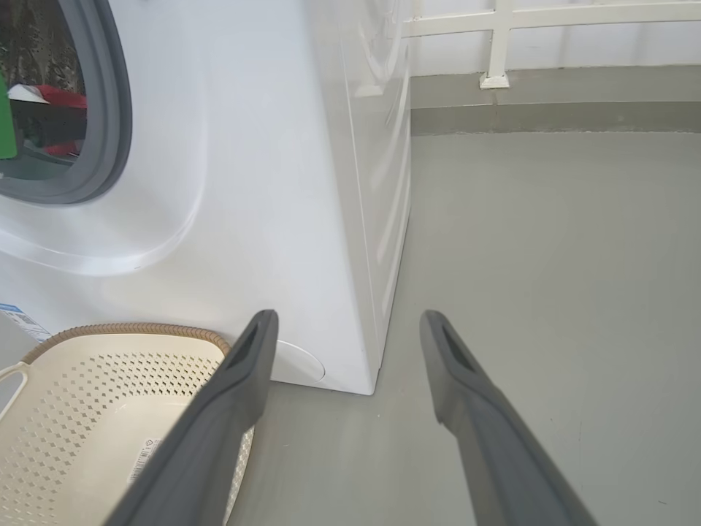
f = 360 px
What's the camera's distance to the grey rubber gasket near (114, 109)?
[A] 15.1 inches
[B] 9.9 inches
B
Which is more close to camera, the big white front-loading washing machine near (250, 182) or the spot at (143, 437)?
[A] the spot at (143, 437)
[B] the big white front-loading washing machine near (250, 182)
B
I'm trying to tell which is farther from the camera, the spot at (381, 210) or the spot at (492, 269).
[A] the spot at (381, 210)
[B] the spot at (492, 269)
B
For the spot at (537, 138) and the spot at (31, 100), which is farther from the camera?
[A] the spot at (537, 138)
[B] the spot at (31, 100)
A
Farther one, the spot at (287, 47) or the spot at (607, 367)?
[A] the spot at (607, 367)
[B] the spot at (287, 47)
A
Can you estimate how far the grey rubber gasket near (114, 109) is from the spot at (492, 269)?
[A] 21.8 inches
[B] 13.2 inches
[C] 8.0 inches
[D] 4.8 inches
A
